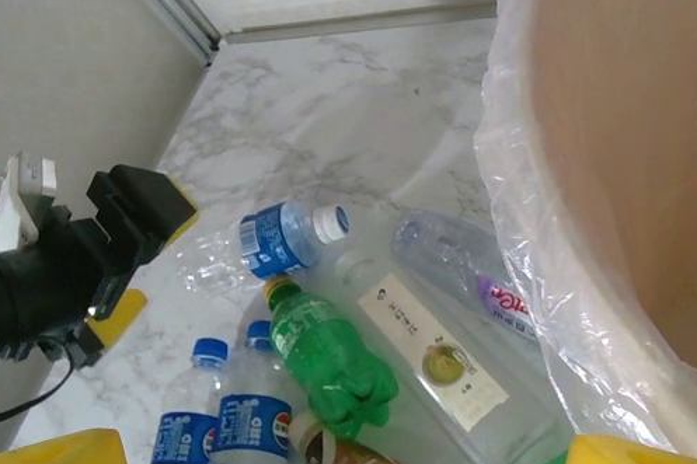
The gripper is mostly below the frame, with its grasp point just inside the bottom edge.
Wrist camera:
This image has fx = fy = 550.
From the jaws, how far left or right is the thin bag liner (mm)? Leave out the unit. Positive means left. -36
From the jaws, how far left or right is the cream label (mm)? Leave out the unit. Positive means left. -57
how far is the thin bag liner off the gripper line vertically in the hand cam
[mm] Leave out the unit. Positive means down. -31
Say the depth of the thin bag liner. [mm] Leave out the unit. 111
